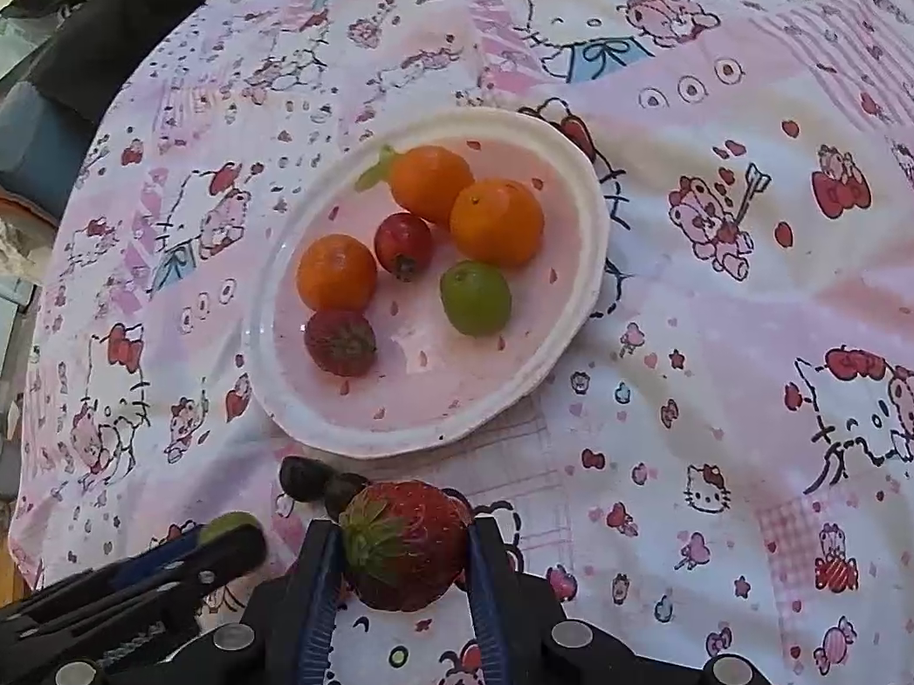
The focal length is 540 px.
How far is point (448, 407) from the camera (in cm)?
23.1
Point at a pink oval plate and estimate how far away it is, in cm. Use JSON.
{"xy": [436, 383], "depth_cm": 24.8}
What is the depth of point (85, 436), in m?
0.367
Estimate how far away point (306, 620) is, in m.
0.081
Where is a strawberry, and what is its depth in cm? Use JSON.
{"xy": [402, 529], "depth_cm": 10.8}
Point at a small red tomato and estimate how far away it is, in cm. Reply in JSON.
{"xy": [402, 237], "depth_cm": 25.9}
